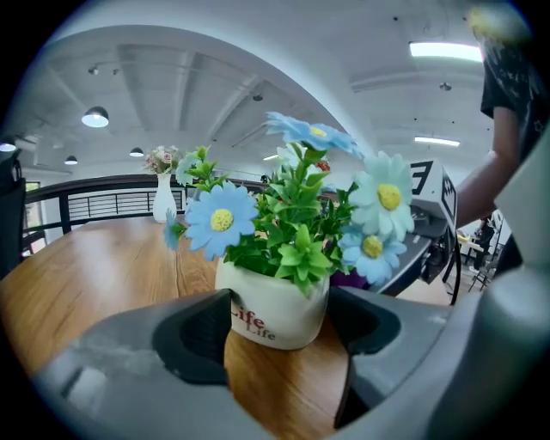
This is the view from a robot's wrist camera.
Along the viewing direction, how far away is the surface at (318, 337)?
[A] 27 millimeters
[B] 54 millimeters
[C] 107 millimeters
[C] 107 millimeters
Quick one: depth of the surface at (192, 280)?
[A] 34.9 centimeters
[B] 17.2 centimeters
[B] 17.2 centimeters
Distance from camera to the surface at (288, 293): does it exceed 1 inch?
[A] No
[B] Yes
[B] Yes
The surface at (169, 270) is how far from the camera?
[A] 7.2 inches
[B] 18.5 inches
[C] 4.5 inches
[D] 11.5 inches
[A] 7.2 inches
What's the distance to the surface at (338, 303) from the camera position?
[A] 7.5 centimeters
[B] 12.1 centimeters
[A] 7.5 centimeters
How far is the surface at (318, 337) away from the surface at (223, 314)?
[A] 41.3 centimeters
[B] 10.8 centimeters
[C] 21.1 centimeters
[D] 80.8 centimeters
[B] 10.8 centimeters
